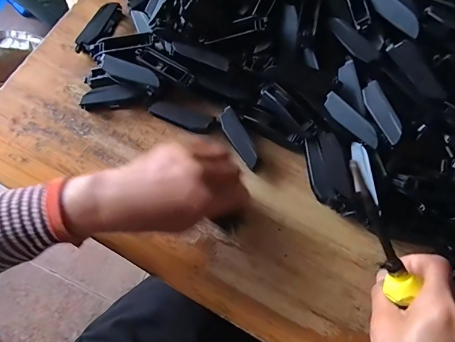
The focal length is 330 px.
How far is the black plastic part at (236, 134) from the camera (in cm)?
34.0
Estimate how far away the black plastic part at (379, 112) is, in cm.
31.1
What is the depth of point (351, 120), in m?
0.312
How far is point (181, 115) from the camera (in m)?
0.343
